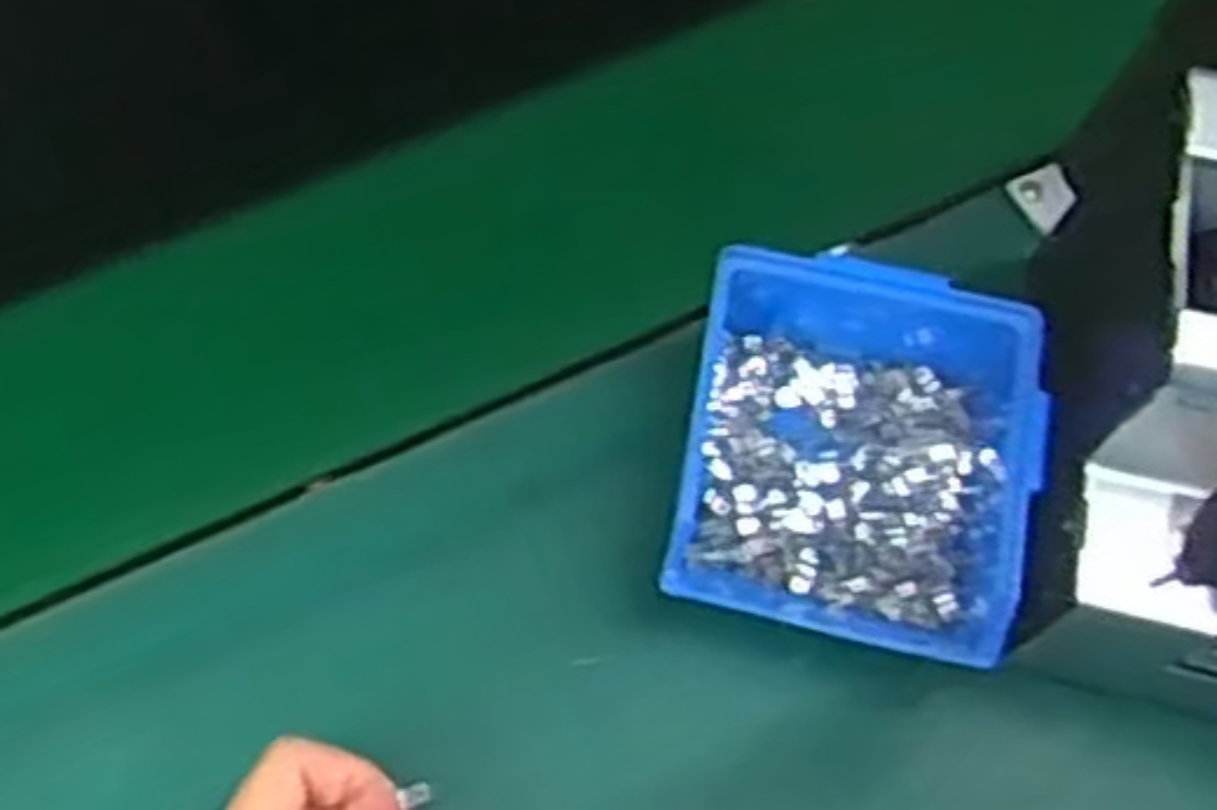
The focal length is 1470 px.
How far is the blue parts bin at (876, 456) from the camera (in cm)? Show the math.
Opposite edges: (900, 266), (830, 637)
True size ≈ 14.4 cm
Apparent size = √((900 - 830)² + (637 - 266)²) = 378 px
Depth = focal length · true size / apparent size = 1470 · 14.4 / 378 = 56.0 cm
